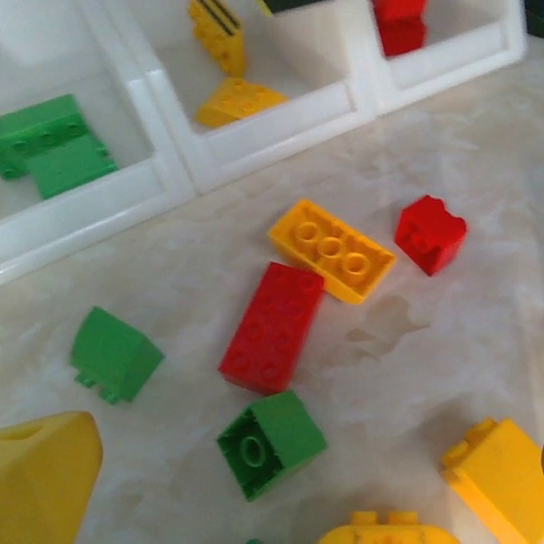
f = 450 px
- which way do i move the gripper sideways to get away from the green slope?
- right
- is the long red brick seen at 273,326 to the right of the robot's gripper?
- no
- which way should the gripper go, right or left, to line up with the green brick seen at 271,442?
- left
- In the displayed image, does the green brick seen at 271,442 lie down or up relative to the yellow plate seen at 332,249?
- down
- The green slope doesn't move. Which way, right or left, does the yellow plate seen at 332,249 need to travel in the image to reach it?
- left
